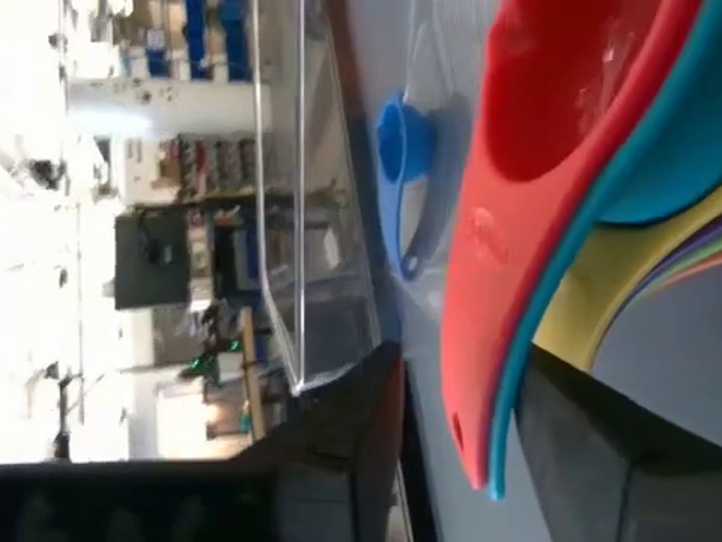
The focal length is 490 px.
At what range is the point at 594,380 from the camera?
0.08 meters

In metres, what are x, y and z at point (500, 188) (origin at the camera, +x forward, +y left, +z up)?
(0.102, -0.030, 0.018)

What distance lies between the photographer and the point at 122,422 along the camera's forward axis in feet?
11.74

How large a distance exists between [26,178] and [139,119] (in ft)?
4.47

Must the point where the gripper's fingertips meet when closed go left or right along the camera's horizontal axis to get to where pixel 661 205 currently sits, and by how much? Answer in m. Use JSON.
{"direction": "right", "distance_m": 0.035}

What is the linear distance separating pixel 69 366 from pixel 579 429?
4.13 m

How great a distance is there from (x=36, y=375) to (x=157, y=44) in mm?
2423

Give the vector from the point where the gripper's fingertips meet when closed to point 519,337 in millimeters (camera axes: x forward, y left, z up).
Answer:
(-16, -9, 7)

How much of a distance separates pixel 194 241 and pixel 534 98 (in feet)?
10.09

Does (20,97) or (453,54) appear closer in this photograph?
(453,54)

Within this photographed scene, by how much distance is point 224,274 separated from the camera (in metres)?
3.05

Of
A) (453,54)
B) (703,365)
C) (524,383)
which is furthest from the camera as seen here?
(453,54)

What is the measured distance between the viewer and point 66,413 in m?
3.56

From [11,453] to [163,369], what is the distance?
108.7 centimetres

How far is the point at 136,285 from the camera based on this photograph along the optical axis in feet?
9.55

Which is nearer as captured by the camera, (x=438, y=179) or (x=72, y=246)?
(x=438, y=179)

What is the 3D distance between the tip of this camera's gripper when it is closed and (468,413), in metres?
0.01

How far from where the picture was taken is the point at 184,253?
299.7cm

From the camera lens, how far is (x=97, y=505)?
3.8cm

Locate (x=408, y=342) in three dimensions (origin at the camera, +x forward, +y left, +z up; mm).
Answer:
(371, -37, -55)

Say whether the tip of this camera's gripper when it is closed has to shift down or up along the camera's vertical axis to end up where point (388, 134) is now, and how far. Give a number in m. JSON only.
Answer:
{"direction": "up", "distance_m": 0.110}

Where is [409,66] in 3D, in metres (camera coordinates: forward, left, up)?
(0.343, -0.035, 0.144)

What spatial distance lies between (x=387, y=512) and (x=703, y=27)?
0.09m

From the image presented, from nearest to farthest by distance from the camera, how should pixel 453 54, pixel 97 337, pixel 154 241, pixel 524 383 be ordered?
1. pixel 524 383
2. pixel 453 54
3. pixel 154 241
4. pixel 97 337

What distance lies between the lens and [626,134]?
69mm

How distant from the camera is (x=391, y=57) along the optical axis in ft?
1.23

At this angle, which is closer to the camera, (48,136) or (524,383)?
(524,383)
